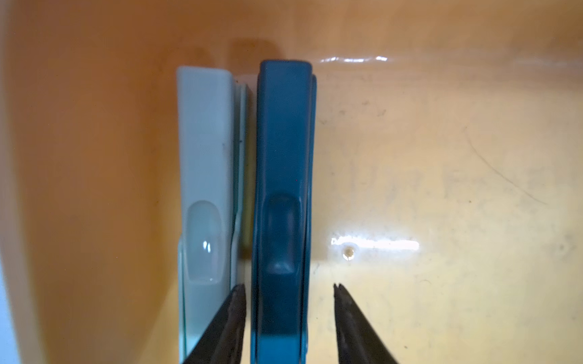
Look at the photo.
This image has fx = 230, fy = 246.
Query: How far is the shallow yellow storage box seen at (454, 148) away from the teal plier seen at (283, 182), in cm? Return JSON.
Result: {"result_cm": 9.8}
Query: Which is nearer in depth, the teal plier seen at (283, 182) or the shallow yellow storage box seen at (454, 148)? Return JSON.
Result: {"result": "teal plier"}
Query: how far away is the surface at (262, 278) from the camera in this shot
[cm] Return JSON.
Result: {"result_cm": 9.7}
